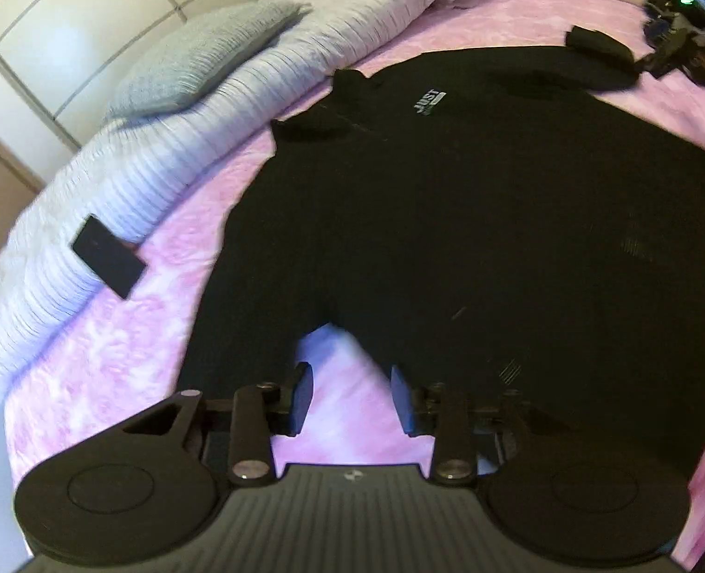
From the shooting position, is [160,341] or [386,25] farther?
[386,25]

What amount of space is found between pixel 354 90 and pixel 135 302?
1.544 feet

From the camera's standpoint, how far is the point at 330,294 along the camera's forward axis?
315 mm

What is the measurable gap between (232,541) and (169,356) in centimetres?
39.9

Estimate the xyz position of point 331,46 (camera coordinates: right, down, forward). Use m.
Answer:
(-0.041, -0.451, 0.538)

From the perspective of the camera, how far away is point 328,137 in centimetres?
44.4

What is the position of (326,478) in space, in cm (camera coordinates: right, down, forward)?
(-0.5, 3.7, 6.0)

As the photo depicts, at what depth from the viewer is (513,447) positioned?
0.224 ft

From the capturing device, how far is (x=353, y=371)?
0.282 metres

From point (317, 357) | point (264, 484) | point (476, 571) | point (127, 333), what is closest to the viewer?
point (476, 571)

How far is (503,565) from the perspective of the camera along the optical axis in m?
0.035

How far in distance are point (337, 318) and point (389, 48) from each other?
619 millimetres

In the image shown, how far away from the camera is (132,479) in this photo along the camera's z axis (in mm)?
51

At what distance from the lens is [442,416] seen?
0.279ft

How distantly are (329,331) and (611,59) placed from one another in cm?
61.6

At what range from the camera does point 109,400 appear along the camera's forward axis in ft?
1.257

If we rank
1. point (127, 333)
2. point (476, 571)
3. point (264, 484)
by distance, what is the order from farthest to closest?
point (127, 333), point (264, 484), point (476, 571)

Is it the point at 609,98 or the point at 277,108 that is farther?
the point at 277,108

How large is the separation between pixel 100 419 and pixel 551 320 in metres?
0.554

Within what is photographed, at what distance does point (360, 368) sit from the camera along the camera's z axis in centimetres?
28.1

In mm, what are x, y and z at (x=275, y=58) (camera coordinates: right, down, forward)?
(-142, -417, 523)

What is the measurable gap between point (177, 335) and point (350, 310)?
0.239 metres

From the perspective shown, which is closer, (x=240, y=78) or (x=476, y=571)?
(x=476, y=571)
